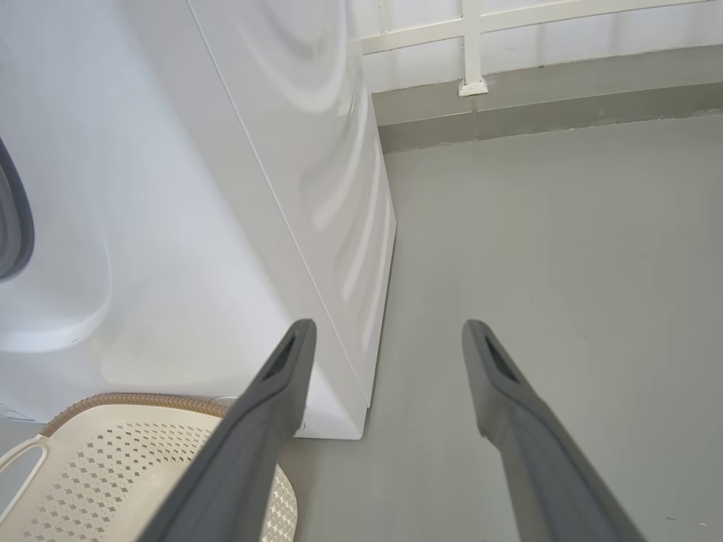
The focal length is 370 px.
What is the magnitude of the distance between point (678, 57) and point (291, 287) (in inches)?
46.45

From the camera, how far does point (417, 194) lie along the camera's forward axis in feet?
2.612

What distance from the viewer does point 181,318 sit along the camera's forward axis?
0.282 m

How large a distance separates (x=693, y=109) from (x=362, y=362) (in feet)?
3.230

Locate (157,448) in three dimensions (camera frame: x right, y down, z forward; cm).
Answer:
(-25.1, 21.8, 45.1)

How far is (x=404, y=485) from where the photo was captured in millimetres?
391

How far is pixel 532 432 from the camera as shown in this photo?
67mm

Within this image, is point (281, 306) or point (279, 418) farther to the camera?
point (281, 306)

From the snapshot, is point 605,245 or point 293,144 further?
point 605,245

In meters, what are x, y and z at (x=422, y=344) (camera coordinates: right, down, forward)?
(0.086, 0.105, 0.515)

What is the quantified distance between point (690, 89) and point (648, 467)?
0.873 meters

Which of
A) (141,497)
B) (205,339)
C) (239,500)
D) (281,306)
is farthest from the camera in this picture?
(141,497)

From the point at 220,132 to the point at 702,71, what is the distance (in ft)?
3.690

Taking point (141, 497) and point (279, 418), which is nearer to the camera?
point (279, 418)

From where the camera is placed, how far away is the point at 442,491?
0.378 meters

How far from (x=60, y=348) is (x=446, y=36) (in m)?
0.907

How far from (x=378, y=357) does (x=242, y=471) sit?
463mm

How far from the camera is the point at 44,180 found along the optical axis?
8.89 inches

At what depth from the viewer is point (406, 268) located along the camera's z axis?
63.5 cm

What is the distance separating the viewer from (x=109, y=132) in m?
0.174

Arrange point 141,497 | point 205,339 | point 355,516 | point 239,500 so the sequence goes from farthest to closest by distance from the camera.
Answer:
1. point 141,497
2. point 355,516
3. point 205,339
4. point 239,500

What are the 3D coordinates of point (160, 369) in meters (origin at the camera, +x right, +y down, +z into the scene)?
(-0.190, 0.094, 0.351)

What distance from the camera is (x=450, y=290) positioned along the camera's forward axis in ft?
1.889
